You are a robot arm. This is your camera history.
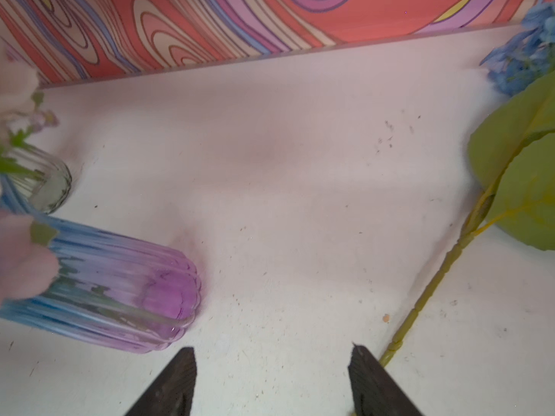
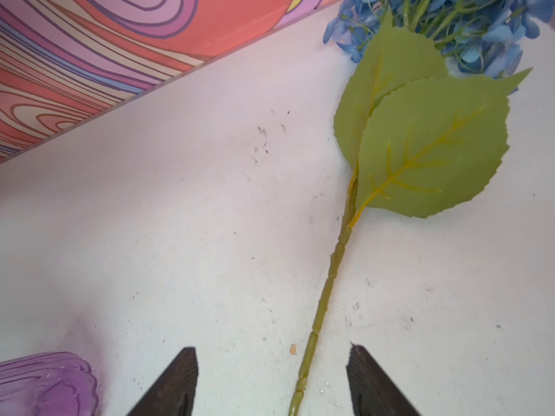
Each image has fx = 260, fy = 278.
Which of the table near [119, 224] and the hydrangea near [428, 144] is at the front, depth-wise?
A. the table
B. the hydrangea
B
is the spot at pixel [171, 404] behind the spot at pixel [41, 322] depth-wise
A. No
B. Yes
A
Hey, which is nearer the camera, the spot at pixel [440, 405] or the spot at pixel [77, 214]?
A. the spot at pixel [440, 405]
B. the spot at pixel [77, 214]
A
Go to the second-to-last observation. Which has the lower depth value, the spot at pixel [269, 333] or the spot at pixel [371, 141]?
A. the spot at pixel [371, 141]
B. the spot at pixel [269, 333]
B
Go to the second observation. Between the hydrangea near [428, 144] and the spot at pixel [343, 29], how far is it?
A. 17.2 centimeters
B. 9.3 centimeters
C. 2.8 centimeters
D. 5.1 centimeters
A
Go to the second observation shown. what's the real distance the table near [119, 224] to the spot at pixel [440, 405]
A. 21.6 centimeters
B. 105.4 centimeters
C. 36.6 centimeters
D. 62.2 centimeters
C
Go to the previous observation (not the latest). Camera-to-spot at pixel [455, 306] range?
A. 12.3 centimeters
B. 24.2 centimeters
B
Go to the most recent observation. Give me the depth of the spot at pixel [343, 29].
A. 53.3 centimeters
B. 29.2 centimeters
B
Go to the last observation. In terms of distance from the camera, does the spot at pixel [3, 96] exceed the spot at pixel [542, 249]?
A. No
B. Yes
B
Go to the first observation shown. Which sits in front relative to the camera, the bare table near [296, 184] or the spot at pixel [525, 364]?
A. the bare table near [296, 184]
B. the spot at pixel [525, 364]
B
